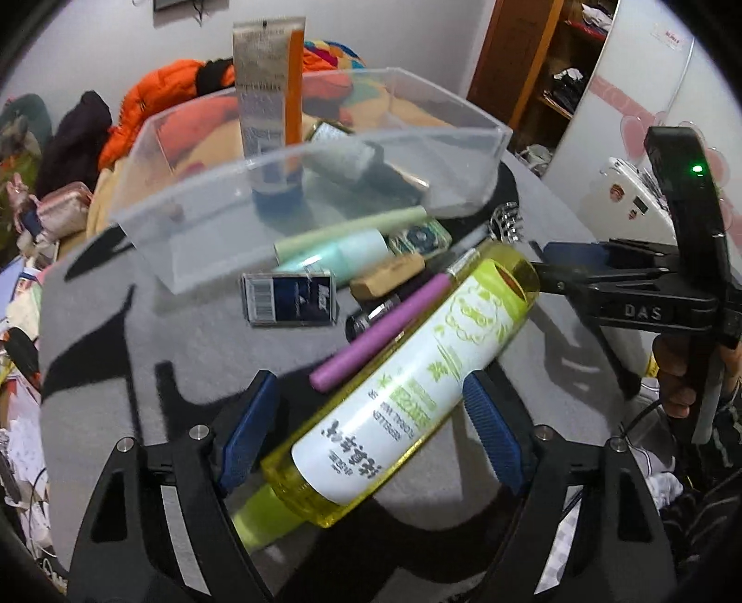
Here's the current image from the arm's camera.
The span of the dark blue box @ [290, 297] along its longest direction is 5.0 cm.
